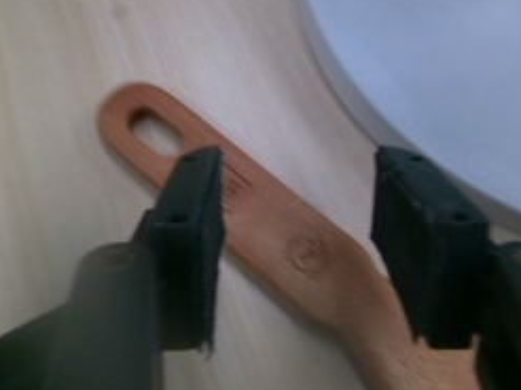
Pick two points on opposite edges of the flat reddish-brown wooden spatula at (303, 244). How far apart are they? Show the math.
Real span ≈ 2.4 cm
Endpoints: (267, 285), (327, 219)
Span in pixels = √((327 − 267)² + (285 − 219)²) = 89 px
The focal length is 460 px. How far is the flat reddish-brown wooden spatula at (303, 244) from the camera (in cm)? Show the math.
Depth = focal length × real span / span in pixels = 460 × 2.4 / 89 = 12.4 cm
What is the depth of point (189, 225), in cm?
7.0
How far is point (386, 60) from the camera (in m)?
0.14
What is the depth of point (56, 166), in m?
0.14
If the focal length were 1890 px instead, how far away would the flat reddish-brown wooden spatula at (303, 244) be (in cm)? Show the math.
Depth = focal length × real span / span in pixels = 1890 × 2.4 / 89 = 51.0 cm
